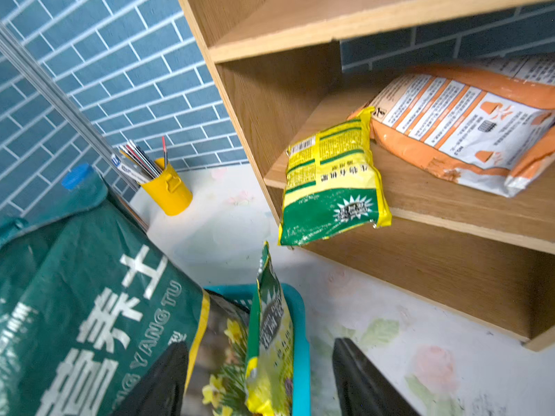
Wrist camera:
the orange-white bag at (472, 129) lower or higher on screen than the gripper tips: higher
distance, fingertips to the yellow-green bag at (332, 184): 181 mm
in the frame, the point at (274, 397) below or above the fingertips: below
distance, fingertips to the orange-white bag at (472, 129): 260 mm
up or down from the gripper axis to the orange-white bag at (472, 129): up
